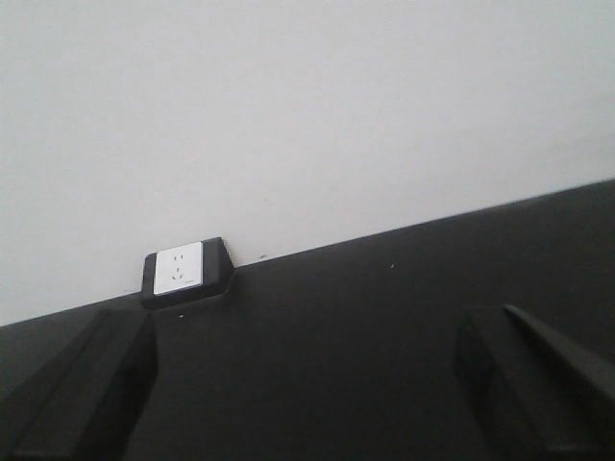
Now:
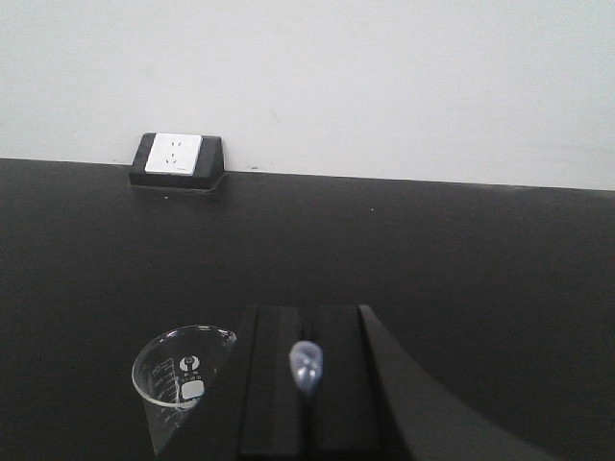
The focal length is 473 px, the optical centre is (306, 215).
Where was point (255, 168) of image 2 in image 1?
[263, 257]
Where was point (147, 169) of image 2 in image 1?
[156, 292]
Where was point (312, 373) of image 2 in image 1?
out of view
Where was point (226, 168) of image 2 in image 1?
[235, 265]
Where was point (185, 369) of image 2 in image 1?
out of view
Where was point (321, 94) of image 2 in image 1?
[305, 166]
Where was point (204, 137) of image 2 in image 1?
[204, 242]
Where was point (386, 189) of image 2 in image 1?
[401, 239]
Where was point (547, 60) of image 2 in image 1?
[519, 64]
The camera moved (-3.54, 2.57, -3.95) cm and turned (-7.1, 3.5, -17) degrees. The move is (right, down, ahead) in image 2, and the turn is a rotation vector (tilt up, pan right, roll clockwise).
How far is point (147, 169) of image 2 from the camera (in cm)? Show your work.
In image 1: (156, 292)
Lens distortion: small
Corrected for the turn = (156, 292) rotated by (7.1, -3.5, 17) degrees = (117, 183)
Parallax in x = 117 - 147 = -30 px
Pixels from centre = 117 - 306 = -189 px
Depth = (focal length * move right - pixels from centre * move ahead) / parallax = (473 * (-3.54) - (-189) * (-3.95)) / (-30) = (-1674.42 - 746.55) / (-30) = -2420.97 / (-30) = 80.7 cm
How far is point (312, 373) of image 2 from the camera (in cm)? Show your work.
In image 1: out of view, so can't triangulate
Depth: about 9.1 cm
